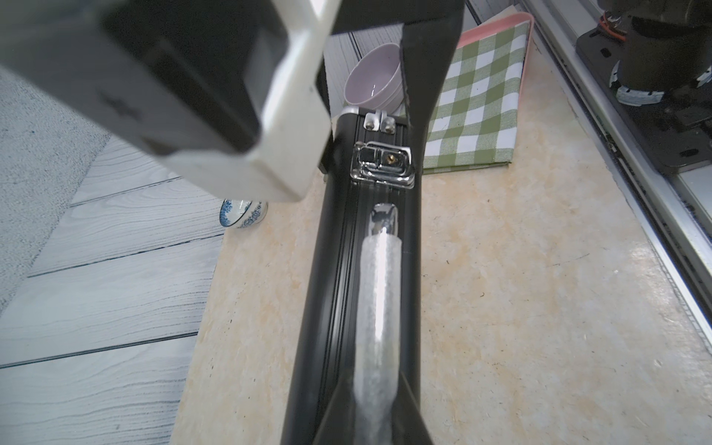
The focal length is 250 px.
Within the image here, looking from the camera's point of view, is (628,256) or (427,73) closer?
(427,73)

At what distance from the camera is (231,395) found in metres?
0.385

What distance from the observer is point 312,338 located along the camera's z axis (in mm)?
105

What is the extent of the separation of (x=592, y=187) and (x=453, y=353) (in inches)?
8.28

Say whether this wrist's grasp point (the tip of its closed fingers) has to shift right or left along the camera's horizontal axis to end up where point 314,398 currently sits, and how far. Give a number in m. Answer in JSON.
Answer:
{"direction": "left", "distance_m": 0.019}

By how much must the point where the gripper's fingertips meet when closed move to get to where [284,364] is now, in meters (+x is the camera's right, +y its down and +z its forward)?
(-0.115, 0.121, 0.261)

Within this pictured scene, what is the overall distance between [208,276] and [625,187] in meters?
0.704

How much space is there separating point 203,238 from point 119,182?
0.177 metres

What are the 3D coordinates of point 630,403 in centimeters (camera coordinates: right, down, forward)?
(19.7, 11.6, 18.4)

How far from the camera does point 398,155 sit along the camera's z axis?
0.148 m

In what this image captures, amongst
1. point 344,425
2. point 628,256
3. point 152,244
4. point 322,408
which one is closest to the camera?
point 344,425

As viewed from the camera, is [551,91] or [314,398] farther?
[551,91]

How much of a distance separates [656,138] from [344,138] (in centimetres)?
29.1

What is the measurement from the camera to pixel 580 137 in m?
0.275

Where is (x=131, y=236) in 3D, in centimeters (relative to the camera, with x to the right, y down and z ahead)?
(-45.8, -0.1, 48.7)

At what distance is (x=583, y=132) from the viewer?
0.276m

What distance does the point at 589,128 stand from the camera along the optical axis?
274 mm

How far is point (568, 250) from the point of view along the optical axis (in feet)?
0.788

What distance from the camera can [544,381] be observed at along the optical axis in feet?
0.696

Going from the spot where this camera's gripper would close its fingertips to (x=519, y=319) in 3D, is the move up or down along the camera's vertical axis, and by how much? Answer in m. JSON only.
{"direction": "down", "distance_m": 0.023}

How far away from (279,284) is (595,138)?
0.459 m

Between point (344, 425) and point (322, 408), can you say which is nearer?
point (344, 425)

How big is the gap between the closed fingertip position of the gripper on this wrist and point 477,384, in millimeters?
193

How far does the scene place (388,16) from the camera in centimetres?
8.3

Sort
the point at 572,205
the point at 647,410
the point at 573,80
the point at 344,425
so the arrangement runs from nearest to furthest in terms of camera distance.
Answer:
the point at 344,425
the point at 647,410
the point at 572,205
the point at 573,80

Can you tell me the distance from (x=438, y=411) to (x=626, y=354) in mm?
160

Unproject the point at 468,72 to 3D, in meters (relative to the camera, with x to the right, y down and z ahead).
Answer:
(0.155, -0.230, 0.373)
